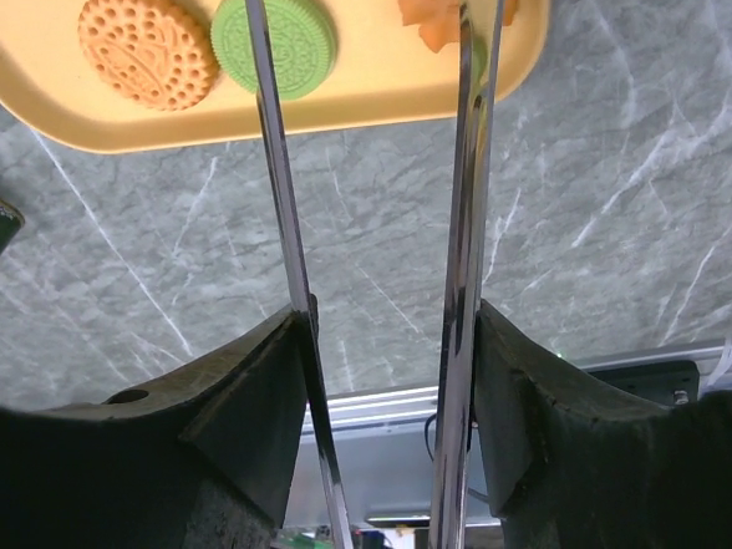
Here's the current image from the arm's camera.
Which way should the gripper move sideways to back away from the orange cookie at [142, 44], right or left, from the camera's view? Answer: right
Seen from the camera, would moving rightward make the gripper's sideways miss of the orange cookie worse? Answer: yes
